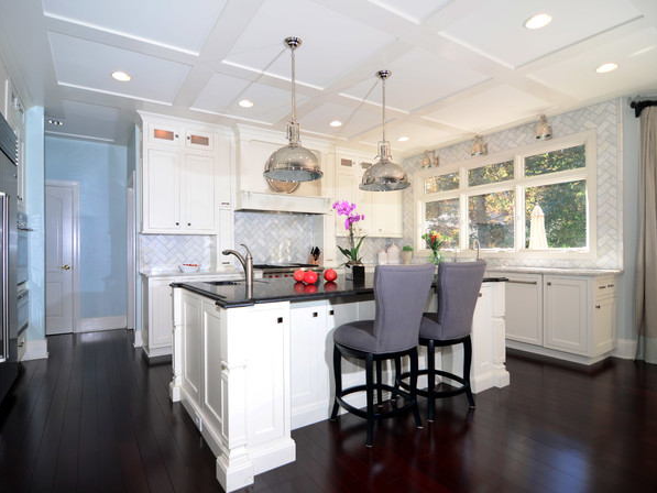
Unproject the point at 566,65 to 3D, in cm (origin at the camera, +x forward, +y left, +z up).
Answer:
(323, -206, 157)

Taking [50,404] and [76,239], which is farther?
[76,239]

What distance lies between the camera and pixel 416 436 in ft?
7.60

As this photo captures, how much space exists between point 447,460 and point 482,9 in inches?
109

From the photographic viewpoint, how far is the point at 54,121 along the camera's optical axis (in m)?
4.56

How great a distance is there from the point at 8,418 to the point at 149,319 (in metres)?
1.57

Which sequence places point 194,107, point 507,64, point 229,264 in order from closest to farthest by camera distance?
point 507,64 → point 194,107 → point 229,264

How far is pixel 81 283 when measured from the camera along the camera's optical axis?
5.37 m

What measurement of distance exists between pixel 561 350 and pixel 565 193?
185 cm

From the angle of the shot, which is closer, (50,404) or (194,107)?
(50,404)

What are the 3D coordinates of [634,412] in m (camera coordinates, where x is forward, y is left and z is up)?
(2.61, -2.14, -1.16)

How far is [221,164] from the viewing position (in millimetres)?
4863

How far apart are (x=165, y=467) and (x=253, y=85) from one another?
3.16 meters

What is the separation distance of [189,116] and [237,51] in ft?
5.55

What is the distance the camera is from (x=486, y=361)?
3.11 m

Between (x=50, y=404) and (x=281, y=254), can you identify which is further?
(x=281, y=254)

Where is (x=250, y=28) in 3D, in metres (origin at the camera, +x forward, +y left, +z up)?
(2.67, 0.55, 1.55)

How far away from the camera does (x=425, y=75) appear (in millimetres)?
3411

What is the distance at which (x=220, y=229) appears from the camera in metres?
4.83

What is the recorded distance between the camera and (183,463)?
2.03 meters

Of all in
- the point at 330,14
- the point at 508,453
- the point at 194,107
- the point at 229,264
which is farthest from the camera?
the point at 229,264

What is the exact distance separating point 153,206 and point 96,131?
1.53 m

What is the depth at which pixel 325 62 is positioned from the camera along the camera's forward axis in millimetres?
3165
